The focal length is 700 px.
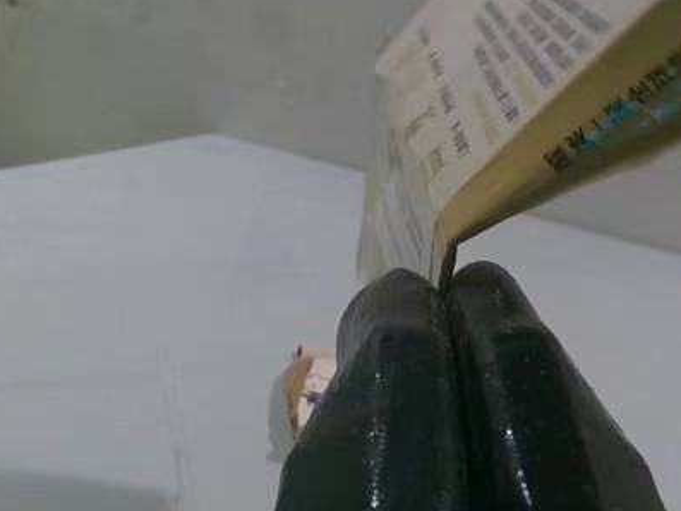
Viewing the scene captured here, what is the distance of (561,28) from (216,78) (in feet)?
2.826

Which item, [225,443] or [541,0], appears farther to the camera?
[225,443]

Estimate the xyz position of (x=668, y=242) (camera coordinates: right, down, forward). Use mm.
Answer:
(406, -16, 841)

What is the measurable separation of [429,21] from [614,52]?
97mm

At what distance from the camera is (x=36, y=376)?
0.345 metres

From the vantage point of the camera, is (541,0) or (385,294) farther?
(541,0)

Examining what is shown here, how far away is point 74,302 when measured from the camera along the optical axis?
422 mm

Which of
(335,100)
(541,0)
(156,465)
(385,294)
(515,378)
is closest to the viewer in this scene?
(515,378)

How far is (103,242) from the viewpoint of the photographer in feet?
1.703

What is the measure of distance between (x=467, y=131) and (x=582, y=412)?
5.6 centimetres

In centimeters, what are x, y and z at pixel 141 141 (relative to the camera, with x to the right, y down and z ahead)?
(-27.1, -15.6, 96.6)

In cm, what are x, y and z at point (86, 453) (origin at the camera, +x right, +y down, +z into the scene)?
(-10.7, 8.4, 29.8)

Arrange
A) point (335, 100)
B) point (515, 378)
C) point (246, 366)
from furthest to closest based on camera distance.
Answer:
point (335, 100) > point (246, 366) > point (515, 378)

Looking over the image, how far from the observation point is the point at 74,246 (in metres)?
0.503

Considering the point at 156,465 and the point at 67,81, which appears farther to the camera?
the point at 67,81

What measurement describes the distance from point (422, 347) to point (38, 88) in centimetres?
104.6

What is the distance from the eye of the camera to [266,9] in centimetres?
88.5

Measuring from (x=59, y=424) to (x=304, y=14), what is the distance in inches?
26.87

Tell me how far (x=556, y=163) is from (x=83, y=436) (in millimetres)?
278

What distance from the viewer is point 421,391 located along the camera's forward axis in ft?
0.215

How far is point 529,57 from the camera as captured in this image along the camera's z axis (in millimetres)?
105

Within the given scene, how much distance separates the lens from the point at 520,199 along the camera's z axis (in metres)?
0.088

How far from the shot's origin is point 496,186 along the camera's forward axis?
0.090 meters
